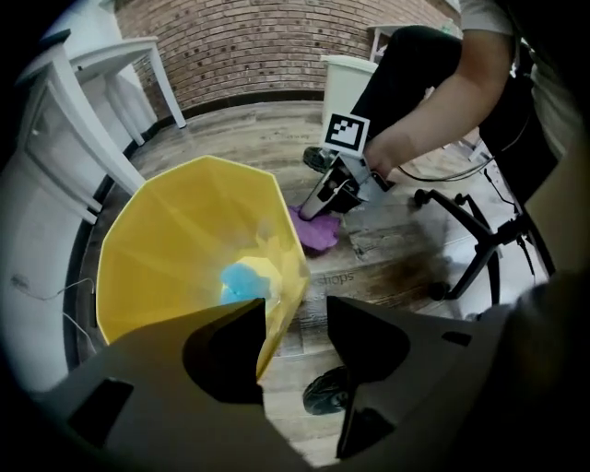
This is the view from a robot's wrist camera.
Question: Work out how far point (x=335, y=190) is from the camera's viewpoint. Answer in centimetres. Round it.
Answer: 22 centimetres.

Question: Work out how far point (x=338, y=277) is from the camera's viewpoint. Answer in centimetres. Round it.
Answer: 36 centimetres.

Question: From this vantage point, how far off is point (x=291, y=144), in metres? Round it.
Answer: 0.62 metres.

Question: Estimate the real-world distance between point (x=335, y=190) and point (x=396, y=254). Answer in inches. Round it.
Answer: 14 inches.

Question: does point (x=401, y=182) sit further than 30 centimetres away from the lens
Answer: Yes.

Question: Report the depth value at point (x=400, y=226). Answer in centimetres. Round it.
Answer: 43 centimetres.

